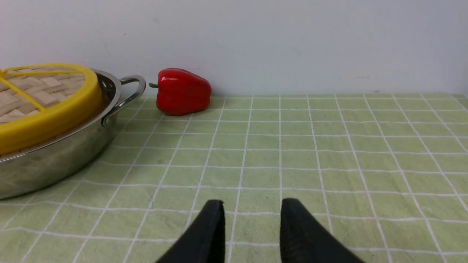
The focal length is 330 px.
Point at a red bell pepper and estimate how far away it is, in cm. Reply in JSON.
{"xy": [183, 91], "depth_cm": 48.9}
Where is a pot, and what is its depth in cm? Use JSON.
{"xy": [55, 161], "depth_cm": 33.7}
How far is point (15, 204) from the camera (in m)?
0.338
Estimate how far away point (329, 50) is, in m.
0.514
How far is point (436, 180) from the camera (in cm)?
33.8
